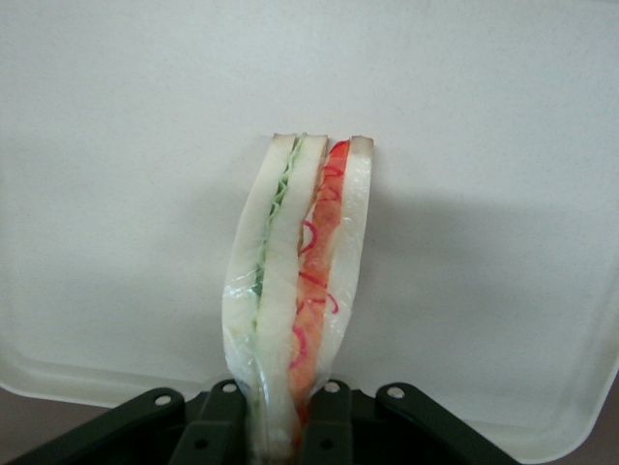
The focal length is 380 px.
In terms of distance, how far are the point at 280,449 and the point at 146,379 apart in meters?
0.169

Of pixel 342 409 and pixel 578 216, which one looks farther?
pixel 578 216

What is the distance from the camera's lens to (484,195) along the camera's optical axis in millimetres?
196

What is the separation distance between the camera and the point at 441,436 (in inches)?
3.69

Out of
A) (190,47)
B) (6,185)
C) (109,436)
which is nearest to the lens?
(109,436)

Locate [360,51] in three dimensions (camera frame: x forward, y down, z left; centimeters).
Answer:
(18.1, -9.0, -2.3)

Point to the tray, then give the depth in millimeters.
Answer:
[116, 193], 205 millimeters

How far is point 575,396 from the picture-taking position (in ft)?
0.760

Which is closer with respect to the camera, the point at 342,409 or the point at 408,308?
the point at 342,409

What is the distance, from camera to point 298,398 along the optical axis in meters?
0.109

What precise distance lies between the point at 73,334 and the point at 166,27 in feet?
0.614

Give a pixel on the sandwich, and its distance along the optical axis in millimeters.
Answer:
(294,291), 122 millimeters

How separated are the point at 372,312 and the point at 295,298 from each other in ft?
0.348

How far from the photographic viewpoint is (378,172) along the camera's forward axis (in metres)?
0.194

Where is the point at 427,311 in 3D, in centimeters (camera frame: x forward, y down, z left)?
(21.5, 4.2, -6.6)

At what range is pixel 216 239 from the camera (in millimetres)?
211

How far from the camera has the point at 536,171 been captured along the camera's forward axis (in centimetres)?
19.3

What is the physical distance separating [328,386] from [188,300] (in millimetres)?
131

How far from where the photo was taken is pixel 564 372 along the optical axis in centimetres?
22.8
